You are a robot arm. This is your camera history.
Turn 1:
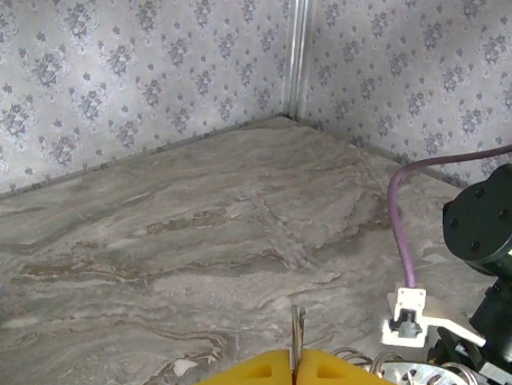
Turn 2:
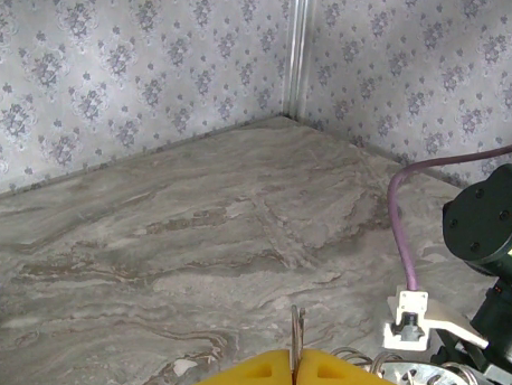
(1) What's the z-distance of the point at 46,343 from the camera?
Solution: roughly 43.5 centimeters
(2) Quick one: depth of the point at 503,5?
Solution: roughly 70.3 centimeters
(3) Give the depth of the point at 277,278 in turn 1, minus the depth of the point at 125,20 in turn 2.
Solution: -19.2 centimeters
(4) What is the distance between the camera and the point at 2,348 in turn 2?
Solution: roughly 43.0 centimeters
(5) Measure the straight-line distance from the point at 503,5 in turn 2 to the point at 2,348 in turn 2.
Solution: roughly 84.2 centimeters
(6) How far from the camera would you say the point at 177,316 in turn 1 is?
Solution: roughly 47.4 centimeters
